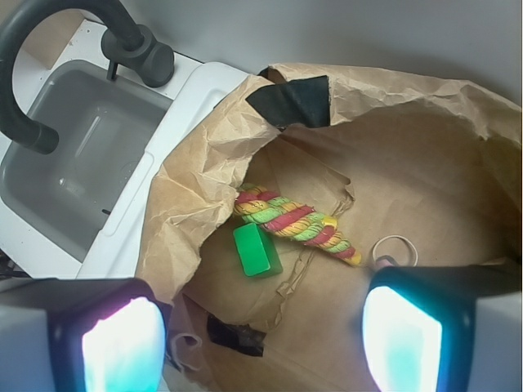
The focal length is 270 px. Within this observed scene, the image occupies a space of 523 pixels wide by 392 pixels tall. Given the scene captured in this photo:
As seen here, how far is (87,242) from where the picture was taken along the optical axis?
27.0 cm

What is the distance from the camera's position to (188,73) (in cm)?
27.1

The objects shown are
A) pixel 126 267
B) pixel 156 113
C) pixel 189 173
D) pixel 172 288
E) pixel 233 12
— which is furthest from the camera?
pixel 156 113

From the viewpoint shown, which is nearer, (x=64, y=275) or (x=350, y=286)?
(x=350, y=286)

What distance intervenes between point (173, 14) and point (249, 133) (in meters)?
0.183

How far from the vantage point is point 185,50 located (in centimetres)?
26.6

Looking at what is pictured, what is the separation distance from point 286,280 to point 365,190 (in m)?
0.096

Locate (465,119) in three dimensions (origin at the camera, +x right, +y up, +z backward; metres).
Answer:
(0.107, 0.040, -0.124)

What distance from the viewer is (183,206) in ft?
0.411

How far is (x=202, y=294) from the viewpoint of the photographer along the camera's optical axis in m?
0.217

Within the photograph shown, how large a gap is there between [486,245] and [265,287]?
0.584ft

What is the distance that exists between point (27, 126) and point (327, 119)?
20.5 cm

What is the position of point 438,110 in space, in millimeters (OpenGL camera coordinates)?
(90, 42, -122)

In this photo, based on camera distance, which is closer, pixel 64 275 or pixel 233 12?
pixel 233 12

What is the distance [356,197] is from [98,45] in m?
0.328

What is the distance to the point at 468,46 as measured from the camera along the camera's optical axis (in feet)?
0.418

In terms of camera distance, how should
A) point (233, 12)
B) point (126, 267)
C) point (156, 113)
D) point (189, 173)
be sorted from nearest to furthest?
point (189, 173), point (233, 12), point (126, 267), point (156, 113)

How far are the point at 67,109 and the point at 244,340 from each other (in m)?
0.338

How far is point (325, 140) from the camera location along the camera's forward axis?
21.8 cm

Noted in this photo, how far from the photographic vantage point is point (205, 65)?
251mm

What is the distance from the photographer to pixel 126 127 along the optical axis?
33.7 cm

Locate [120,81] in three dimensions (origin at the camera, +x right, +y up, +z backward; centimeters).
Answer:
(-13.8, 12.7, -28.1)

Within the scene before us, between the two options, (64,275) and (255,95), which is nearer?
(255,95)
